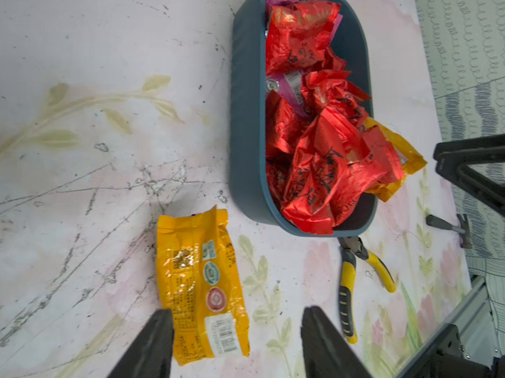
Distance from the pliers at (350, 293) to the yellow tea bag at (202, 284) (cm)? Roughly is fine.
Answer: Close to 21 cm.
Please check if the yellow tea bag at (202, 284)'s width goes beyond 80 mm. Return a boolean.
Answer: false
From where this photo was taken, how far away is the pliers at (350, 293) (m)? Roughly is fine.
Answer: Somewhere near 0.33 m.
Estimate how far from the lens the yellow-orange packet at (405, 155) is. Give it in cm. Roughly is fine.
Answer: 26 cm or so.
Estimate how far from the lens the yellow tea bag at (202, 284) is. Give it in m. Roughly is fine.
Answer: I'd estimate 0.20 m.
